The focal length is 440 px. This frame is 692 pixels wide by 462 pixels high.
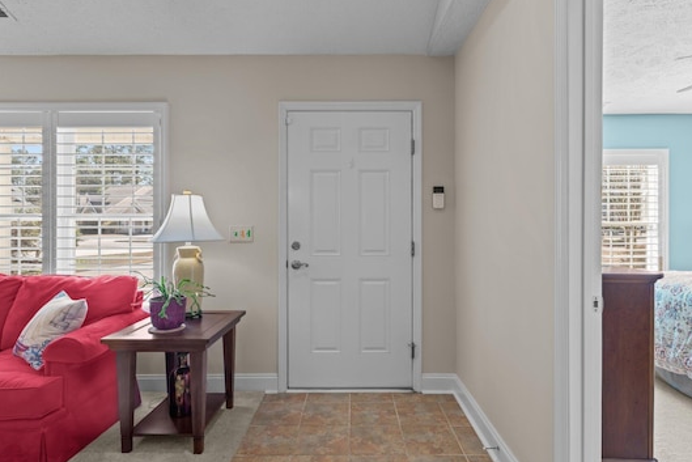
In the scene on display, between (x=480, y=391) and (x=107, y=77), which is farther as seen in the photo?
(x=107, y=77)

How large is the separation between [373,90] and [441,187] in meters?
0.88

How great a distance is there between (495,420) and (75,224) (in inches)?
123

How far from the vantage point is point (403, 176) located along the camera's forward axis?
324 cm

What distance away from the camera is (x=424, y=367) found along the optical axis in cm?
323

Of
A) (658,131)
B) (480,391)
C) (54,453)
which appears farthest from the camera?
(658,131)

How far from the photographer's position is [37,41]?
305 cm

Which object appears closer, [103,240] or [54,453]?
[54,453]

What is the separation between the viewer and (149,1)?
266cm

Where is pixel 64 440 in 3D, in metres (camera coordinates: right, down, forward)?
(-1.44, 1.07, 2.26)

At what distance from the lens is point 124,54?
10.6 feet

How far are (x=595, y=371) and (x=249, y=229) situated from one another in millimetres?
2374

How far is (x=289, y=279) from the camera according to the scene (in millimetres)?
3250

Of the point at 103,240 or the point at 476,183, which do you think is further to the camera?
the point at 103,240

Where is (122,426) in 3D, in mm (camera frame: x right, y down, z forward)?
(-1199, 1045, 2363)

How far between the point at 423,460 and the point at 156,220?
7.87 ft

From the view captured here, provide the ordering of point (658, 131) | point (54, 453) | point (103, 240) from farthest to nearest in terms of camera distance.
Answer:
point (658, 131) > point (103, 240) > point (54, 453)

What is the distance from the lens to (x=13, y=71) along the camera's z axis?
128 inches

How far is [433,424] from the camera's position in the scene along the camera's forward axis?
269 centimetres

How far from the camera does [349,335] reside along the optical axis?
3.26 metres

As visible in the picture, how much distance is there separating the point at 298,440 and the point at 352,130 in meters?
2.10

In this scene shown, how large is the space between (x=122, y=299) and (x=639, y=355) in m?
2.93

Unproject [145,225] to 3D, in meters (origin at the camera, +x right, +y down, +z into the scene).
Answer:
(-1.47, -0.04, 3.23)
